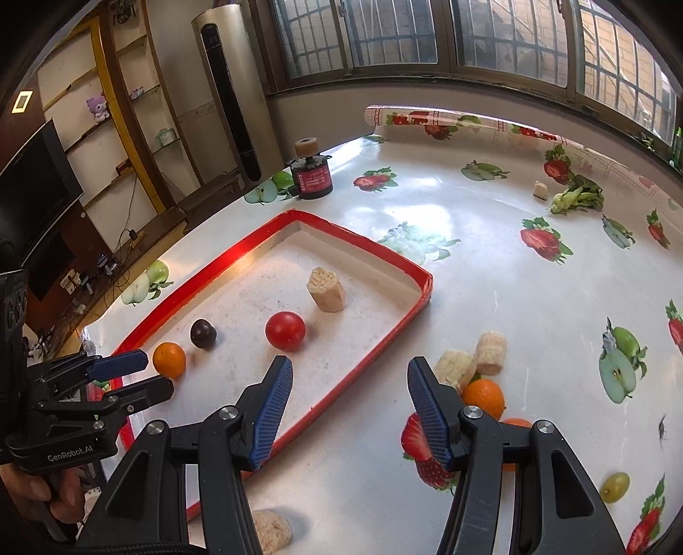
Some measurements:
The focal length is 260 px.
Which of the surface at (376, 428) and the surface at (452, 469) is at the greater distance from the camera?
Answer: surface at (376, 428)
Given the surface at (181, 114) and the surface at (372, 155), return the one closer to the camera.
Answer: surface at (372, 155)
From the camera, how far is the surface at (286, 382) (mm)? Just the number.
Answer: 109
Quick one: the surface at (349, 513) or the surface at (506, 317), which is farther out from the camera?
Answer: surface at (506, 317)
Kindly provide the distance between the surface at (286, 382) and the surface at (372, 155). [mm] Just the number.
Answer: 489
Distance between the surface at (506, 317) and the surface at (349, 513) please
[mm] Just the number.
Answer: 198
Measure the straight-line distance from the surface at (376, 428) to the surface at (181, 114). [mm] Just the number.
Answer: 2244
